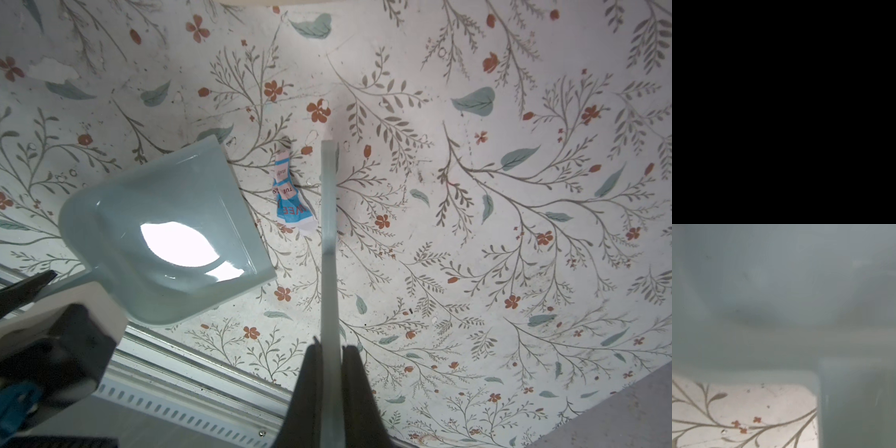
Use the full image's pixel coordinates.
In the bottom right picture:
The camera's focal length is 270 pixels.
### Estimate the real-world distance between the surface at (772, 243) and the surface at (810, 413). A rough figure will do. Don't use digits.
three inches

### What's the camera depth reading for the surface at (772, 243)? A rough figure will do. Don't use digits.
four inches

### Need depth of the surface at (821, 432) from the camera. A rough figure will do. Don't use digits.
three inches

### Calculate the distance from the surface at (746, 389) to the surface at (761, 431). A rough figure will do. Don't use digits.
one inch

